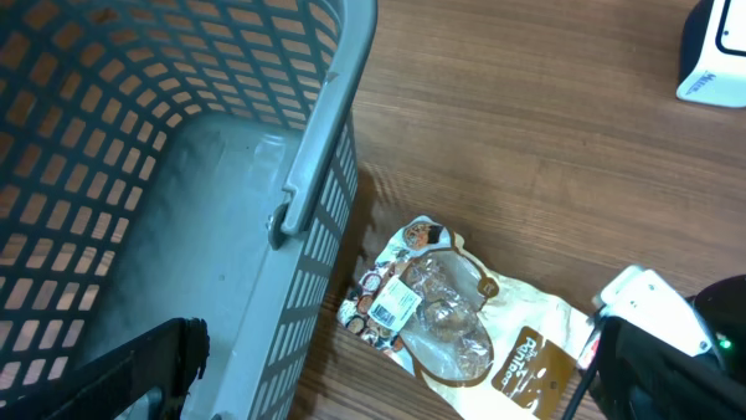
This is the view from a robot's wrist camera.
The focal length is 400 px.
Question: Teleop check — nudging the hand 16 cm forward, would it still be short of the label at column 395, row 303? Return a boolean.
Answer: true

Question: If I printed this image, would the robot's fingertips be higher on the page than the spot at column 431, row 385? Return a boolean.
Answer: true

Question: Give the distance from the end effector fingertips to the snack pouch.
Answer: 33.7 cm

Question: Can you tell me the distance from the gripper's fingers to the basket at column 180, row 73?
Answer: 41.6 cm

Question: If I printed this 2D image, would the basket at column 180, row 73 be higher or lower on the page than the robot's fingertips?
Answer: higher

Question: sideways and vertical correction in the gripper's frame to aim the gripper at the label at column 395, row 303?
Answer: left by 0.3 cm / down by 21.1 cm

